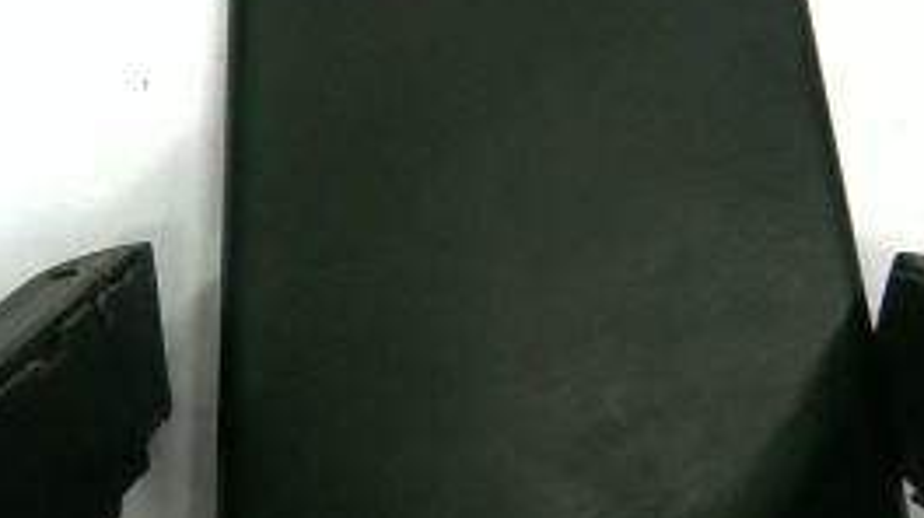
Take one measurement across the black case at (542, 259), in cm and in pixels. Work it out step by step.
Actual size ≈ 7.5 cm
Edge pixels: (229, 259), (855, 259)
Size in pixels = 855 − 229 = 626 px
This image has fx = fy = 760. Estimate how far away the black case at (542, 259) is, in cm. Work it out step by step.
Distance = focal length × actual size ÷ size in pixels = 760 × 7.5 ÷ 626 = 9.1 cm
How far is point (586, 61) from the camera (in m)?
0.096
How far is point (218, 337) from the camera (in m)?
0.091
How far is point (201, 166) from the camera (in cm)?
10.3
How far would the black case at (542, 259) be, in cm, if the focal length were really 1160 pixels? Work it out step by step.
Distance = focal length × actual size ÷ size in pixels = 1160 × 7.5 ÷ 626 = 13.9 cm
